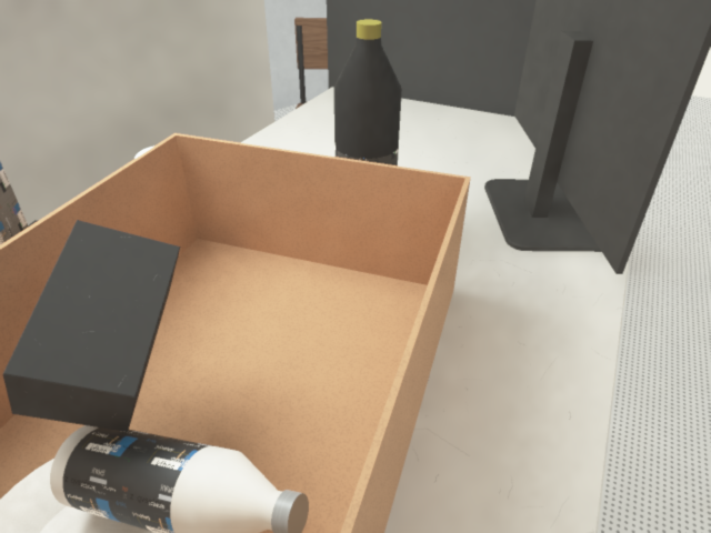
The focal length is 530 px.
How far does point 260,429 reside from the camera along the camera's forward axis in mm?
530

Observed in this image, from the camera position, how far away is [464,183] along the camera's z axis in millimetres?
600

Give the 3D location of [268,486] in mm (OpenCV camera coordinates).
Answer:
(-63, 160, 382)

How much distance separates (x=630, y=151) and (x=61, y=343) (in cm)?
59.7

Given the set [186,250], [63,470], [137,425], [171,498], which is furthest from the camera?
[186,250]

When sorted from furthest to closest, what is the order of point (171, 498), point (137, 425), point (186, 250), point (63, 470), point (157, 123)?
point (157, 123)
point (186, 250)
point (137, 425)
point (63, 470)
point (171, 498)

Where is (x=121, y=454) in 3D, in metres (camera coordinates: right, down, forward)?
(-0.182, 0.146, 0.408)

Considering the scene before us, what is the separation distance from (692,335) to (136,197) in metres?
2.041

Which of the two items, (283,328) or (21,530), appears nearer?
(21,530)

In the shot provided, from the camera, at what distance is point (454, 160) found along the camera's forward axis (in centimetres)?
104.3

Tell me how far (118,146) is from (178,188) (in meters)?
0.442

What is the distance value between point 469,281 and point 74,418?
0.503 m

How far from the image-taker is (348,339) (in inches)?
24.95

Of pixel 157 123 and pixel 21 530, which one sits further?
pixel 157 123

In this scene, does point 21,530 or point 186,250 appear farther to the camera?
point 186,250

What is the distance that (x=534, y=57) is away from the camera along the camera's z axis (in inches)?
36.32

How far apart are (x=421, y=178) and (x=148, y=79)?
757mm

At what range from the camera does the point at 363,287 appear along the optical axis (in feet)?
2.345

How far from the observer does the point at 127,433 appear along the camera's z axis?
43.4 cm

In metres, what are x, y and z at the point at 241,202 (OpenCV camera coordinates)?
(-0.160, -0.090, 0.739)

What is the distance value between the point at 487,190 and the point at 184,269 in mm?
525

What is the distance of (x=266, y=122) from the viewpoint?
153.4cm

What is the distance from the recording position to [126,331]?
40.9 cm
